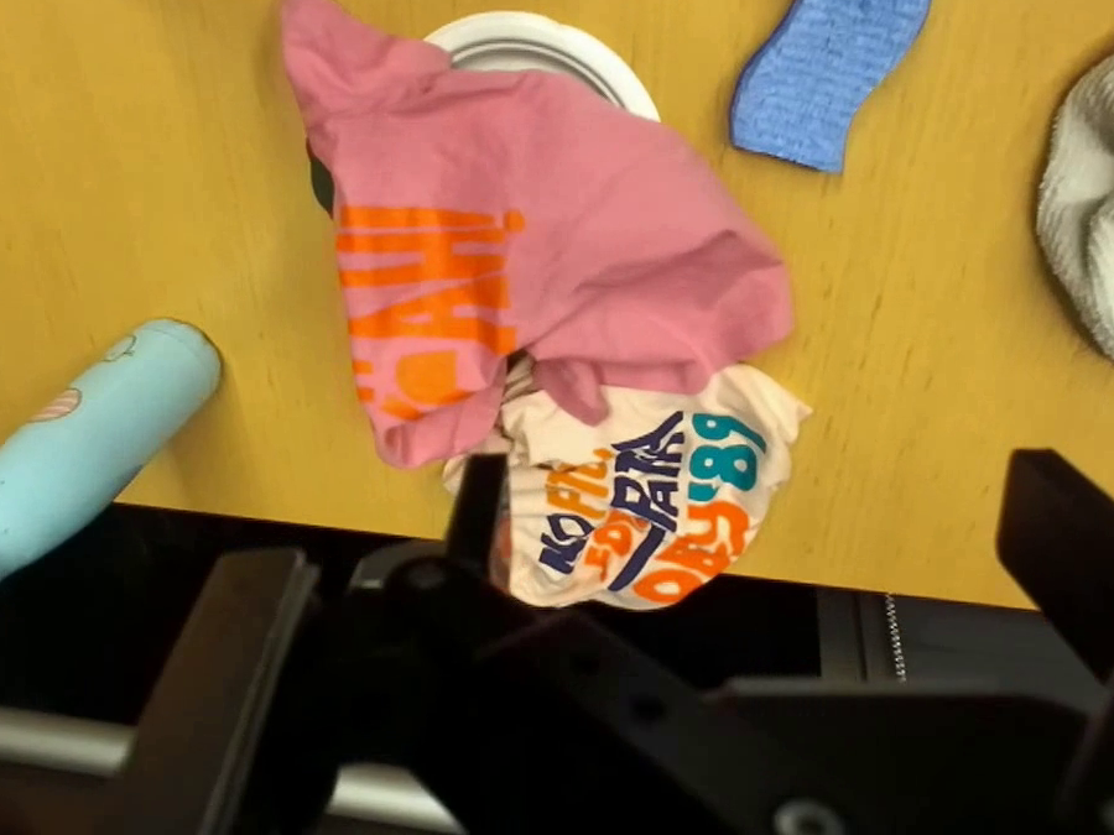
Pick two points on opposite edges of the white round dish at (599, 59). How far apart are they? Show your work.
Actual size ≈ 11.4 cm
Edge pixels: (441, 25), (639, 79)
Size in the image = √((639 − 441)² + (79 − 25)²) = 205 px
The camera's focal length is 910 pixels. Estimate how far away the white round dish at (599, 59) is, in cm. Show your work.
Depth = focal length × actual size ÷ size in the image = 910 × 11.4 ÷ 205 = 50.6 cm
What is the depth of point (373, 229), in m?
0.499
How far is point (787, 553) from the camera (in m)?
0.684
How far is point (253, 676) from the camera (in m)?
0.095
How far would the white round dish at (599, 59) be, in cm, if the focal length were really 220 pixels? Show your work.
Depth = focal length × actual size ÷ size in the image = 220 × 11.4 ÷ 205 = 12.2 cm
